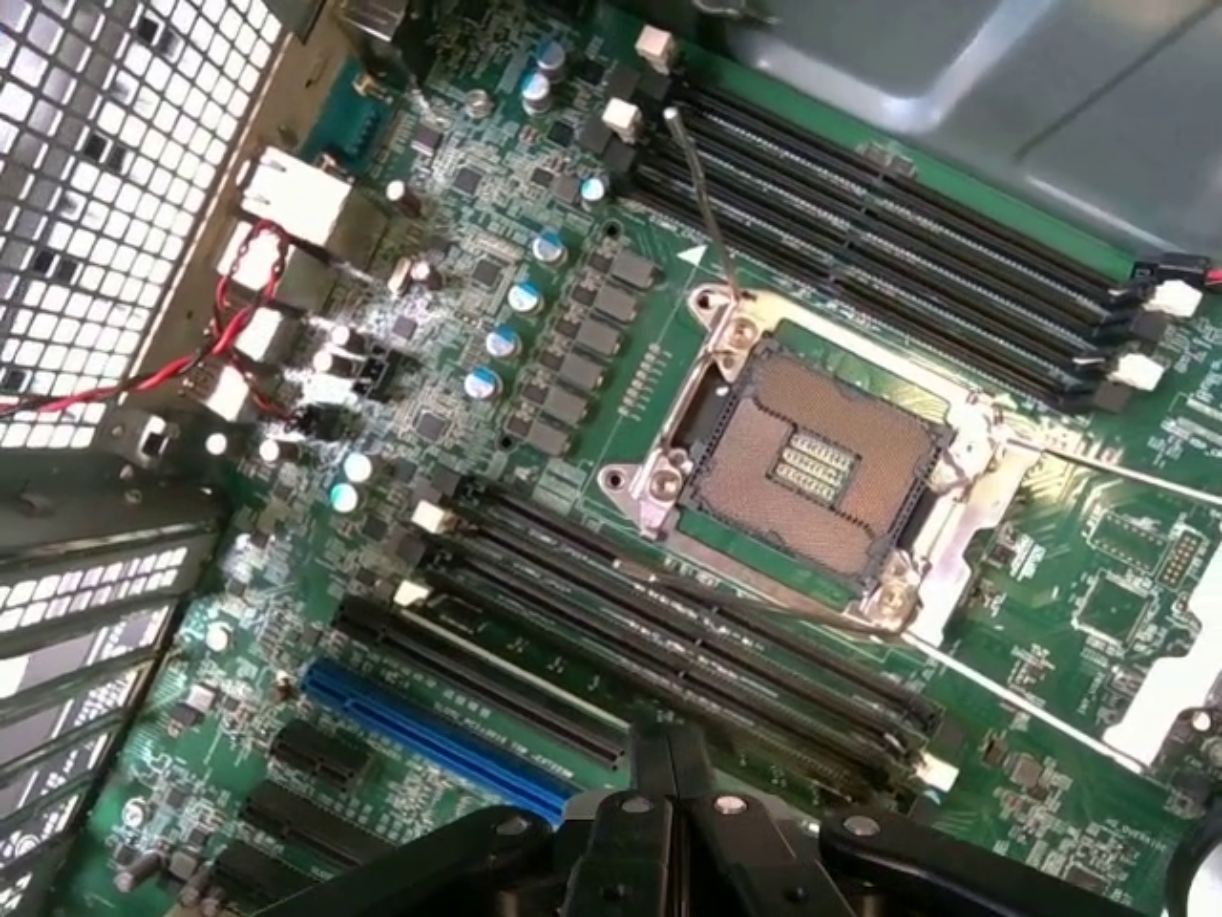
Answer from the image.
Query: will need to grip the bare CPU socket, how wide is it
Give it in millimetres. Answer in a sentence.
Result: My estimate is 58 mm.
